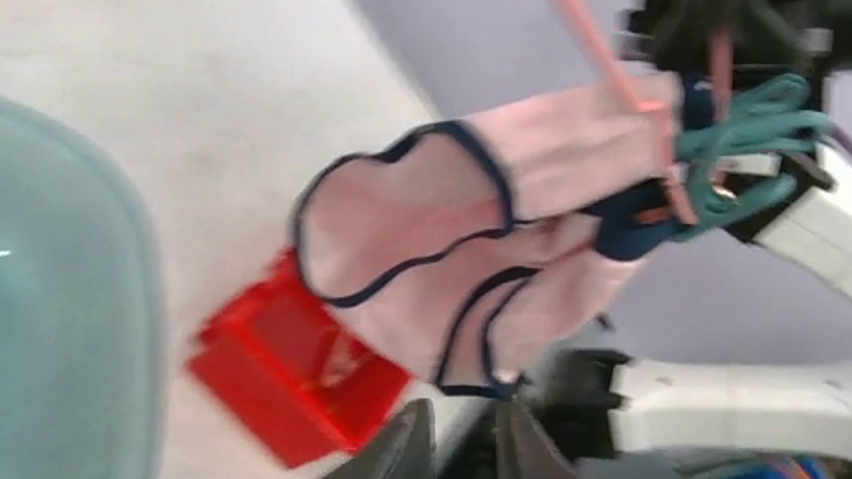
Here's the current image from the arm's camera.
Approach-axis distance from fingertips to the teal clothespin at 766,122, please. Close to 0.168 meters.
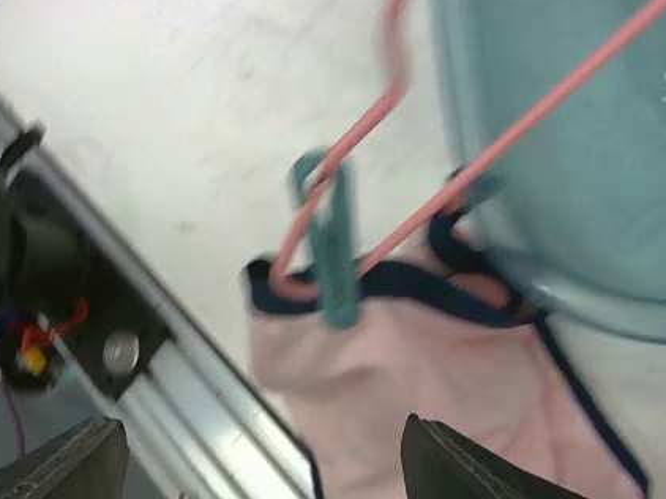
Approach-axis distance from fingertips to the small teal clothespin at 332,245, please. Close to 0.066 meters.
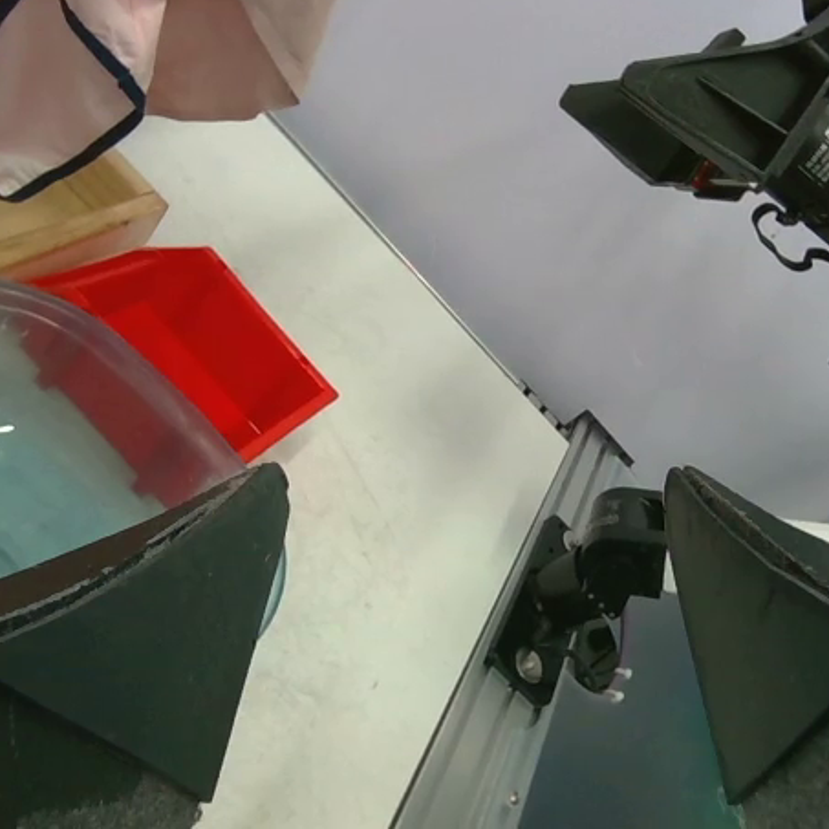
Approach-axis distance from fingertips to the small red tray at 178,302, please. Close to 0.301 meters.
